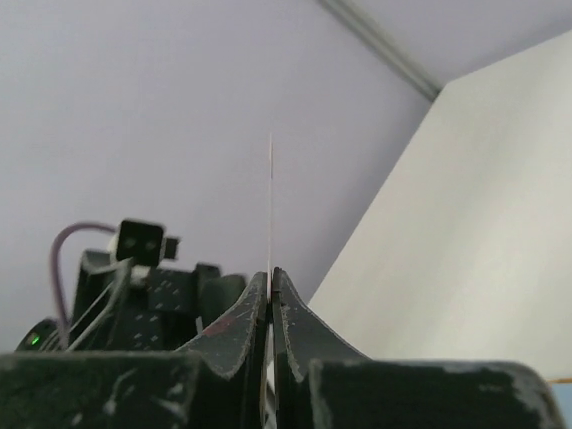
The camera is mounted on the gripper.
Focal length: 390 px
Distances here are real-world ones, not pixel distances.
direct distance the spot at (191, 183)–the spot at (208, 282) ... 494 mm
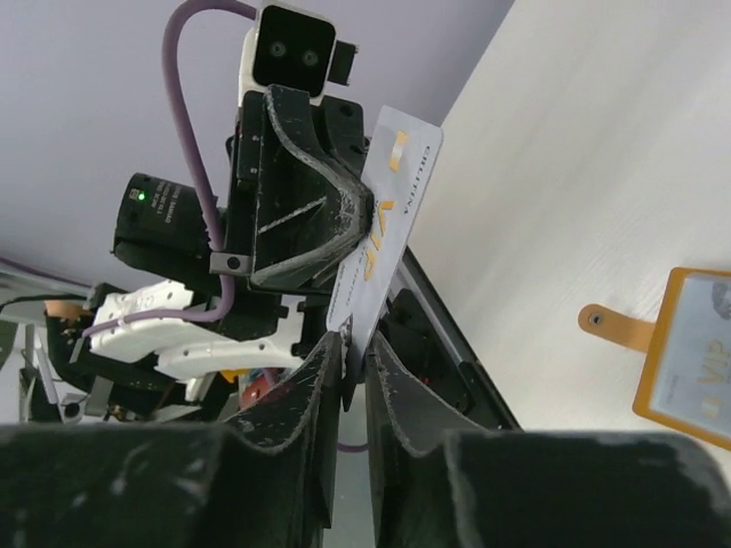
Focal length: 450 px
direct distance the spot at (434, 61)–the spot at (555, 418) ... 521 mm
